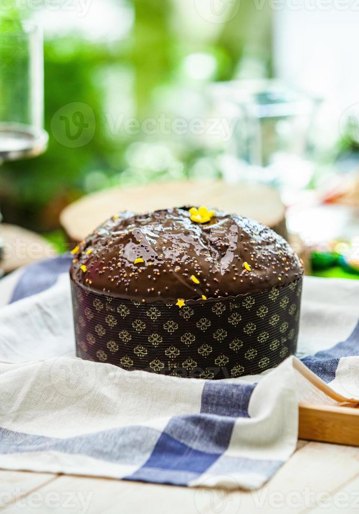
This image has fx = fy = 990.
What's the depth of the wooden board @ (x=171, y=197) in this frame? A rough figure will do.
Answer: 104 cm
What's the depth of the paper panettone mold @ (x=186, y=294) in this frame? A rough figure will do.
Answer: 74 cm
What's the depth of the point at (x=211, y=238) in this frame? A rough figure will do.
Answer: 76 cm
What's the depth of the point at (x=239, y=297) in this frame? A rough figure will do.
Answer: 74 cm
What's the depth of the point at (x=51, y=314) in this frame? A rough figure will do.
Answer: 86 cm
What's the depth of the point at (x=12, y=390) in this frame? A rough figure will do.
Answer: 73 cm
